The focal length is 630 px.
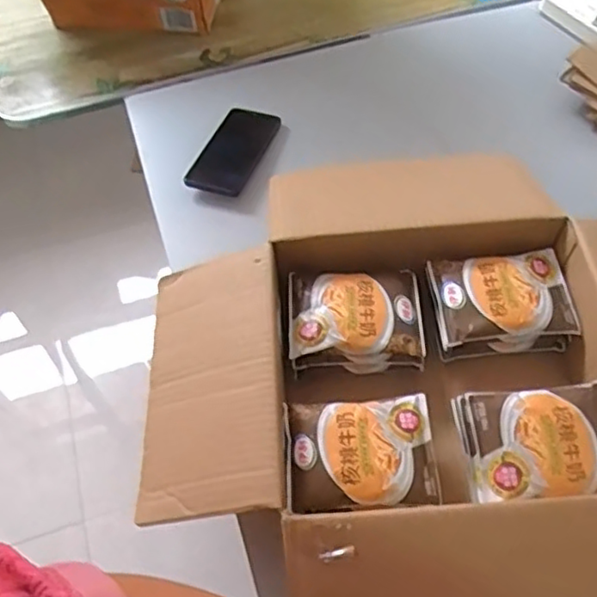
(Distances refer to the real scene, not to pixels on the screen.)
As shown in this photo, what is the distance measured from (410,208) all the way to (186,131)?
0.349 m

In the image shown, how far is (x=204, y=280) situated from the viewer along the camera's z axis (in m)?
0.641

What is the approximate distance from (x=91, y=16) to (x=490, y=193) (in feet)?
2.229

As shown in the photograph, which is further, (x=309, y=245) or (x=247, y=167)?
(x=247, y=167)

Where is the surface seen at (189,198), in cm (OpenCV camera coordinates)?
(-13.8, -12.7, 80.0)

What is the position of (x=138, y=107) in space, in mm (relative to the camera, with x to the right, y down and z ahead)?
(-226, -270, 892)

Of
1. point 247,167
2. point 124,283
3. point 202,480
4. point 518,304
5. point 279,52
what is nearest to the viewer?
point 202,480

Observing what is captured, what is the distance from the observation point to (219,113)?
0.866 metres

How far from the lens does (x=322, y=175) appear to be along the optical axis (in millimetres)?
702

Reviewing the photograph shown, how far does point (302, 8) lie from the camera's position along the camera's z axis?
1.030m

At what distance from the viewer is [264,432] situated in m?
0.526

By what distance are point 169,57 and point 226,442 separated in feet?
2.210

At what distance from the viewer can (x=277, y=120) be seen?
0.867m

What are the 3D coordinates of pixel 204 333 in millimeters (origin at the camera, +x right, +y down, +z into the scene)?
(-91, 34, 610)

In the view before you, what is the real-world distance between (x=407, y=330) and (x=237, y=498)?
0.231 metres

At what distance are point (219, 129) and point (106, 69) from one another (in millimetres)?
254

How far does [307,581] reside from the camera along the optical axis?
48.5 cm

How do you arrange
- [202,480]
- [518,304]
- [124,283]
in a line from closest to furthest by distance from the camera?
1. [202,480]
2. [518,304]
3. [124,283]

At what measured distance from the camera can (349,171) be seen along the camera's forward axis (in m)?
0.715

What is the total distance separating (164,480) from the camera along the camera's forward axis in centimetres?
54.9

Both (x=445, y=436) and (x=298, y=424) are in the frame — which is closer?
(x=298, y=424)

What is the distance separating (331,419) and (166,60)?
0.666 m

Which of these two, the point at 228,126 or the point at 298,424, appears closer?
the point at 298,424
